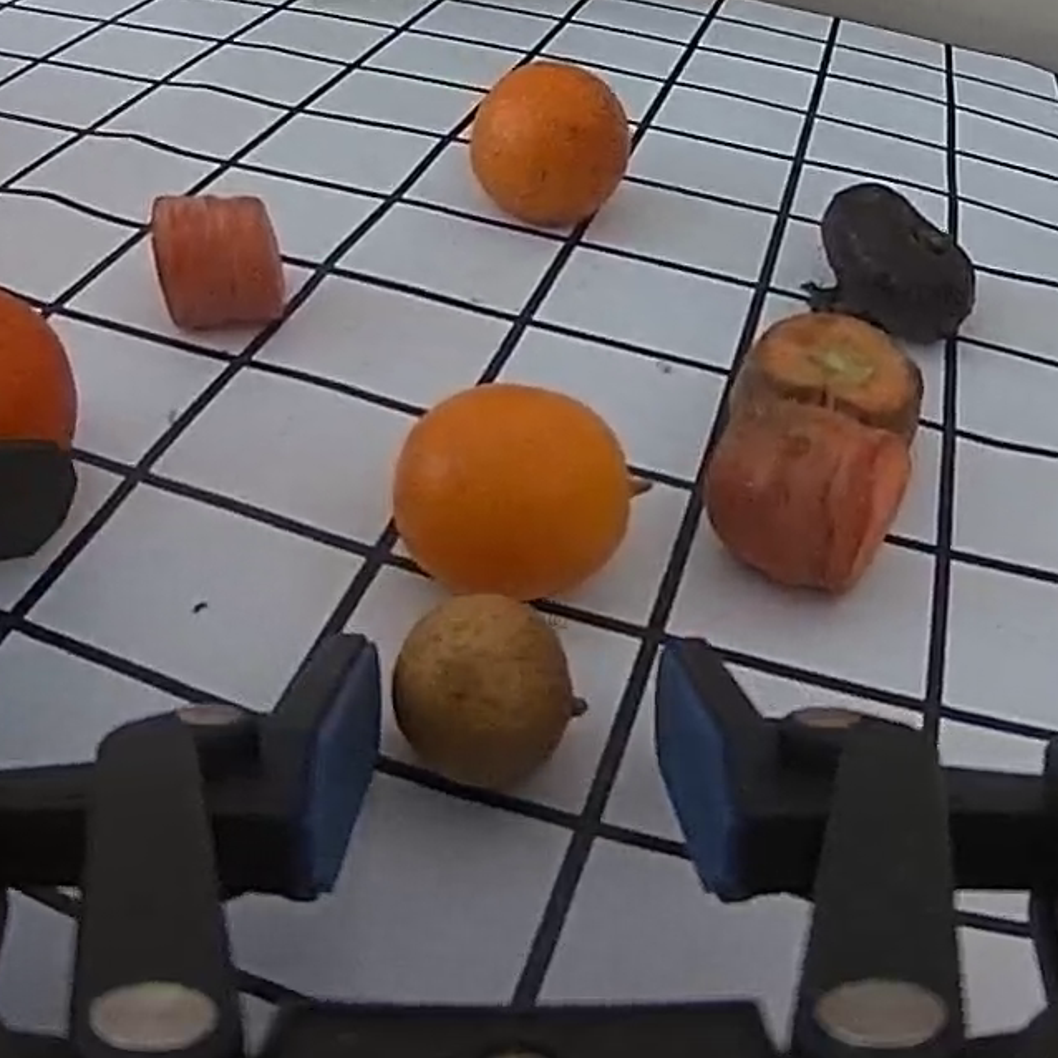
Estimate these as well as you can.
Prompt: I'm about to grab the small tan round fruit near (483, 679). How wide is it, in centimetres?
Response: 2.5 centimetres wide.

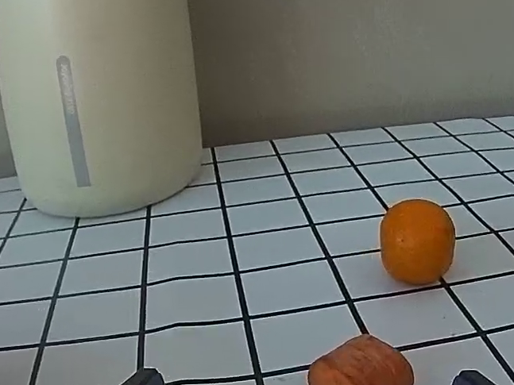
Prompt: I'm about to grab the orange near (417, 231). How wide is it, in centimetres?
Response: 3.4 centimetres wide.

